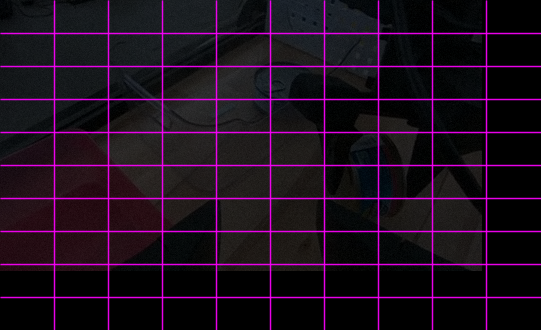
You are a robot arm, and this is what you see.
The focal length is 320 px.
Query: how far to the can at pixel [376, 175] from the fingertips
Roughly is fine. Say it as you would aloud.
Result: nineteen centimetres
